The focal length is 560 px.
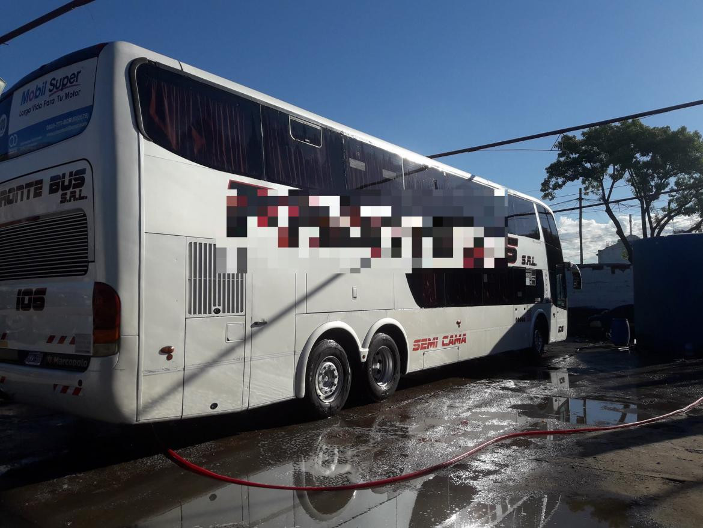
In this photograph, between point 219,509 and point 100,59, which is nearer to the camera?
point 219,509

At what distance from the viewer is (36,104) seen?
5.95 metres

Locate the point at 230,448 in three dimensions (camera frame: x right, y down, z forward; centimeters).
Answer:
(-133, 202, 618)

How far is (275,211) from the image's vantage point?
22.2ft

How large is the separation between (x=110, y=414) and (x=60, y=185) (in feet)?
7.43

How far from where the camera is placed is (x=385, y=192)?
859cm

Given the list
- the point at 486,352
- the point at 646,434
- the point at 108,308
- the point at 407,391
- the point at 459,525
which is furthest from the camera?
the point at 486,352

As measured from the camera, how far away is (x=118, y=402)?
4973 mm

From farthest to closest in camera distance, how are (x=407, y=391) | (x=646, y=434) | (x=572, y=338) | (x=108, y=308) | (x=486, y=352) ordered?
(x=572, y=338) → (x=486, y=352) → (x=407, y=391) → (x=646, y=434) → (x=108, y=308)

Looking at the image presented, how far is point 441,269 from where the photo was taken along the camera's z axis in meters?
9.77

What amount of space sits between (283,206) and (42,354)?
3020mm

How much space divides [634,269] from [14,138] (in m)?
15.8

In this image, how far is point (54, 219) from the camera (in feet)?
18.3

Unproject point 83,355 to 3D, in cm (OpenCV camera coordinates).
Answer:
(-244, 83, 512)

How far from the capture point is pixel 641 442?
647 cm

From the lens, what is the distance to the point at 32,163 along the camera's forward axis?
584cm

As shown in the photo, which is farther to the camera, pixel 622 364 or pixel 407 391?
pixel 622 364

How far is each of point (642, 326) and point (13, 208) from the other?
52.0ft

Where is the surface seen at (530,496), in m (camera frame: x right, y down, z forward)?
(1.49, 1.94, 4.71)

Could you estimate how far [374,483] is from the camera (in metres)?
4.95

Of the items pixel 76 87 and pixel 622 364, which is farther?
pixel 622 364

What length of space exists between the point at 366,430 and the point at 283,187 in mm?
3140

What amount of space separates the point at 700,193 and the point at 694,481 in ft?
95.9
